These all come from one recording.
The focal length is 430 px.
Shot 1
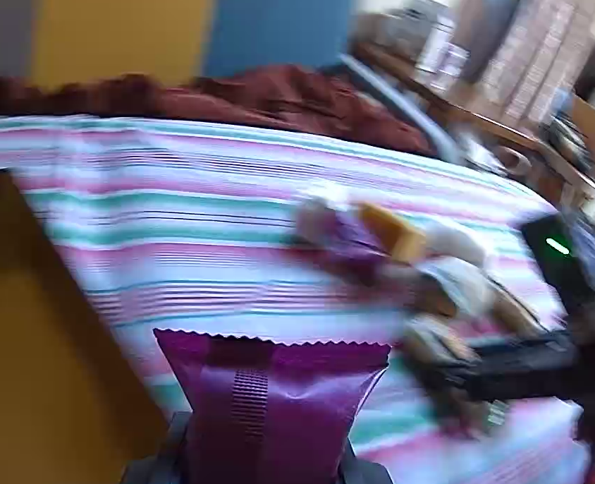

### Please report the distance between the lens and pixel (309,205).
36.9 cm

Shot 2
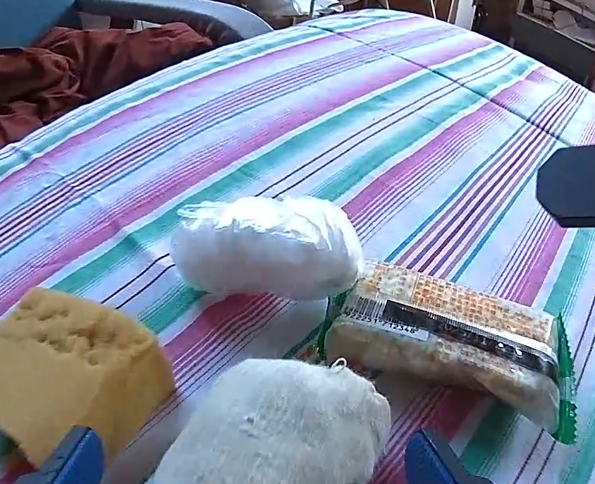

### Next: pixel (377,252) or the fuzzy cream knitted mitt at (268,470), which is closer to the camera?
the fuzzy cream knitted mitt at (268,470)

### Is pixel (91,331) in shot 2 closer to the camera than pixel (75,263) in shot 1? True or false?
true

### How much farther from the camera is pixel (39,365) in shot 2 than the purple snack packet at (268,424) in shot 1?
3.7 cm

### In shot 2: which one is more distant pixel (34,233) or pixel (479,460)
pixel (34,233)

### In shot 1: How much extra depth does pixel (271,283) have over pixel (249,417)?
23.6 cm

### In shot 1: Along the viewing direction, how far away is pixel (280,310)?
30.3 cm

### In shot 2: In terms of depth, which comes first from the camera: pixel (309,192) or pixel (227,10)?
pixel (309,192)

